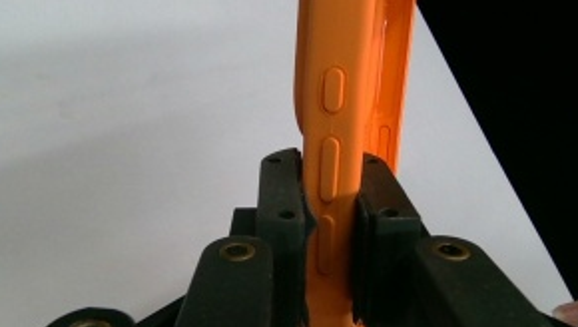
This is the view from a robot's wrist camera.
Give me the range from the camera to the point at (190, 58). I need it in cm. 27 cm
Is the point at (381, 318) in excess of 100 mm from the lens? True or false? false
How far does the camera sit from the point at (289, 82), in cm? 32 cm
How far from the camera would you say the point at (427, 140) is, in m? 0.41 m
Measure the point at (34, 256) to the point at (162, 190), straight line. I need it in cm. 7 cm
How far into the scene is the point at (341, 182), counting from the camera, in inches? 3 in
